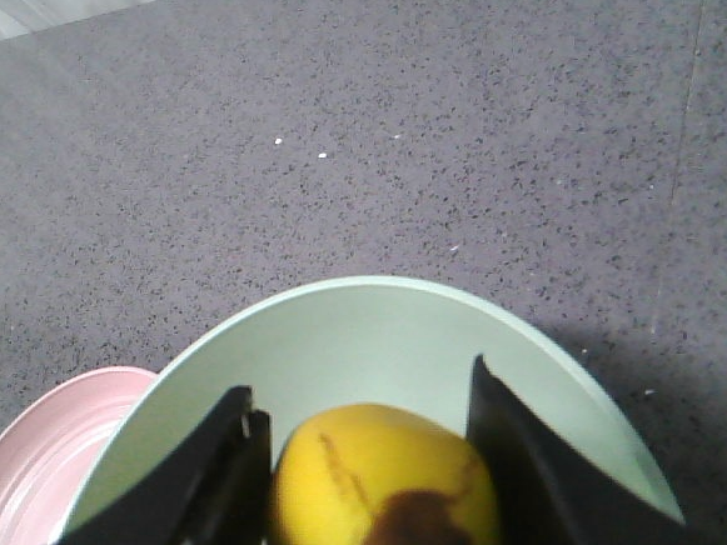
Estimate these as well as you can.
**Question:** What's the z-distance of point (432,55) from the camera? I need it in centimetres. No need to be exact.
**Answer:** Looks like 40 cm.

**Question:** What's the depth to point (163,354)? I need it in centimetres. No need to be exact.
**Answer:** Somewhere near 38 cm.

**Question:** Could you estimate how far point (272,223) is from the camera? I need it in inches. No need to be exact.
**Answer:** About 15 in.

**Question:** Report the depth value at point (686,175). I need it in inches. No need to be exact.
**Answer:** Roughly 11 in.

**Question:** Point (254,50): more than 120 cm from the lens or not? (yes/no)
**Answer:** No

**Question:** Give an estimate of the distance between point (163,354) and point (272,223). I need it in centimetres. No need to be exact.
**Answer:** Around 10 cm.

